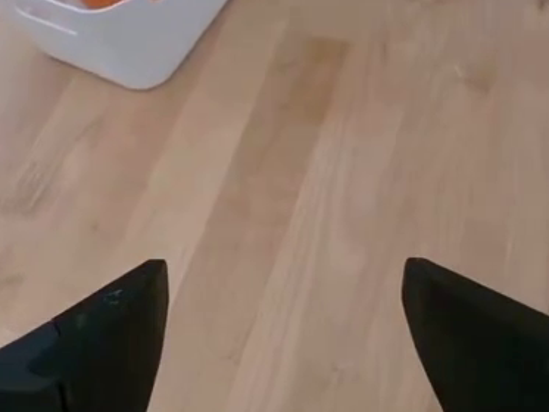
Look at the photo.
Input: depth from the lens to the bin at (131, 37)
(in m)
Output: 0.285 meters
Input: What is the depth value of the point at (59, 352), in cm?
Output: 6.4 centimeters
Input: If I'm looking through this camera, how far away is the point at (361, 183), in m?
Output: 0.283 meters
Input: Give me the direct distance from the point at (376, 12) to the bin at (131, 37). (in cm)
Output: 17.0 centimeters
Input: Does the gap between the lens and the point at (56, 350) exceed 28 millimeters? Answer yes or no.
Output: yes
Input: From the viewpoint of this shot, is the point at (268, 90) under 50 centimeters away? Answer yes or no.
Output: yes
